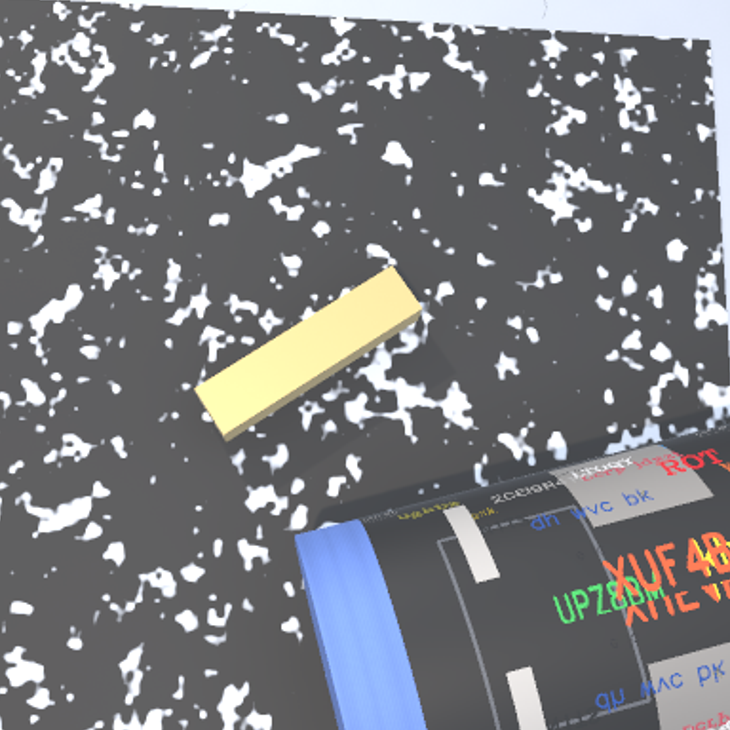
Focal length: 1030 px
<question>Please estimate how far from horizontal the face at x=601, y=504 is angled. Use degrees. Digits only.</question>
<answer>42</answer>
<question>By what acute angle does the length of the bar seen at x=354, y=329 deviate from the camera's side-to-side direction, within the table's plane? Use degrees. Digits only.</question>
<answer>34</answer>
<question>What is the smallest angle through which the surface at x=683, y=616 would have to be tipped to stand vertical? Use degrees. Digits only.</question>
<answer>89</answer>
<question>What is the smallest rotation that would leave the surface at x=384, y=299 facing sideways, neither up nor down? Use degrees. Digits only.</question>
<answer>90</answer>
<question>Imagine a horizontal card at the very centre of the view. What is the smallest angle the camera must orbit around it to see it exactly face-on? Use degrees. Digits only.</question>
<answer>14</answer>
